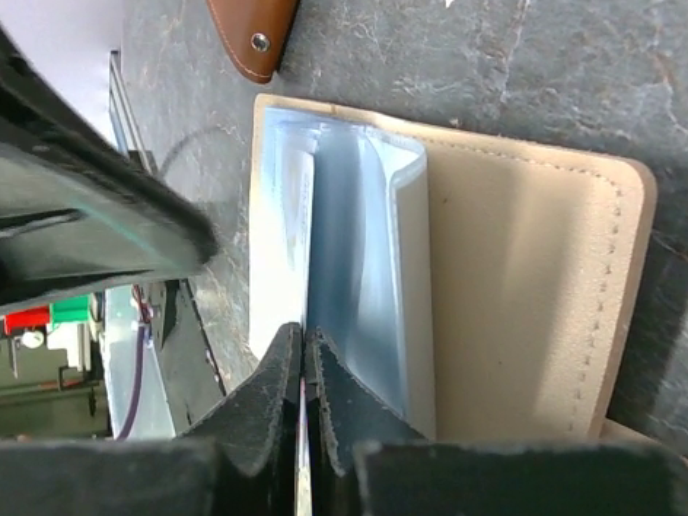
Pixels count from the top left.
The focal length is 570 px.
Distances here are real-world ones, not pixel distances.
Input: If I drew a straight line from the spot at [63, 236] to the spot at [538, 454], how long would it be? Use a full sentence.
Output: The vector from the spot at [63, 236] to the spot at [538, 454] has a length of 15.8 cm.
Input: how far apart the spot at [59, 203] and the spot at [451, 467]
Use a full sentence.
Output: Measured point to point, the spot at [59, 203] and the spot at [451, 467] are 15.1 cm apart.
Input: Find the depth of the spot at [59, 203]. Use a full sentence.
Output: The distance from the camera to the spot at [59, 203] comes out to 15.4 cm.
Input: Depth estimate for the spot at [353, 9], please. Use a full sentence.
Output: The distance between the lens and the spot at [353, 9] is 16.0 cm.
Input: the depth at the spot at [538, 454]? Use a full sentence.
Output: The distance from the camera to the spot at [538, 454] is 3.4 cm.
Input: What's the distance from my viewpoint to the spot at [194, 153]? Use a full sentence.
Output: The depth of the spot at [194, 153] is 33.0 cm.
